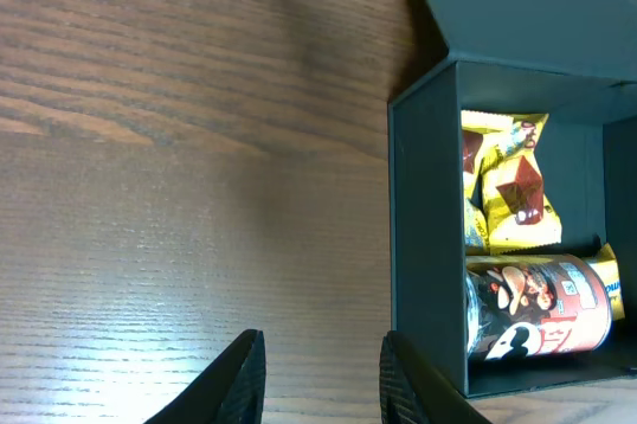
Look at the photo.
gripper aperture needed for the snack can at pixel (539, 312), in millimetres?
approximately 59 mm
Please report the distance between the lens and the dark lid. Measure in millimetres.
approximately 245 mm
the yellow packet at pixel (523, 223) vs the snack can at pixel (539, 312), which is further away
the yellow packet
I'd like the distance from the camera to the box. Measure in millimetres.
approximately 232 mm
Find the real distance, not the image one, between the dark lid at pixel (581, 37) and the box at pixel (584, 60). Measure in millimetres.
approximately 26 mm
